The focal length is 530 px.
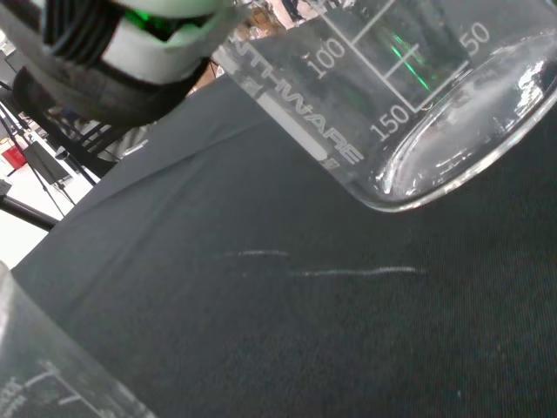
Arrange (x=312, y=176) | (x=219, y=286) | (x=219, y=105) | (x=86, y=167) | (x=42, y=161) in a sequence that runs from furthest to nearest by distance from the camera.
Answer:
(x=42, y=161) > (x=86, y=167) > (x=219, y=105) > (x=312, y=176) > (x=219, y=286)

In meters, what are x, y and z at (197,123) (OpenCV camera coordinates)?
(-0.103, -0.107, 0.659)

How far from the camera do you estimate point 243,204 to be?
0.350 metres

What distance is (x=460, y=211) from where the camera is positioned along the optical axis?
209 mm

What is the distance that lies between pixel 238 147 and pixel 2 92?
2228mm

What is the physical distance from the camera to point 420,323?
17.3 cm

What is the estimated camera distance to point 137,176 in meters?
0.612

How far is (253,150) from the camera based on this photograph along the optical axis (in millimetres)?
433

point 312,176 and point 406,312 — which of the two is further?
point 312,176

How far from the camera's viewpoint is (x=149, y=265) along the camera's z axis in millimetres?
360

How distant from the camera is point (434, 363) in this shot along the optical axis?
157mm

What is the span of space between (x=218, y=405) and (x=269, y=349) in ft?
0.091

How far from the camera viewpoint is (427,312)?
0.176m

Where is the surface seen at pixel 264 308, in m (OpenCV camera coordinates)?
(-0.007, 0.044, 0.234)

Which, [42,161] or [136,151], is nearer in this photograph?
[136,151]

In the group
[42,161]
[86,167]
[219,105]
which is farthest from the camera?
[42,161]

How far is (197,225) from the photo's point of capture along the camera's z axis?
14.40 inches

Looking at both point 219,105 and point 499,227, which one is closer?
point 499,227

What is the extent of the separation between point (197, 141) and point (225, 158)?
0.130 meters

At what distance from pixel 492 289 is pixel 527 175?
0.193 ft

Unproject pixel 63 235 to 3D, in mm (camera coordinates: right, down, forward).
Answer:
(-239, 28, 588)

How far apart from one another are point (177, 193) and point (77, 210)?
256 mm

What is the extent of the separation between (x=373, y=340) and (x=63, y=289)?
32.4 centimetres
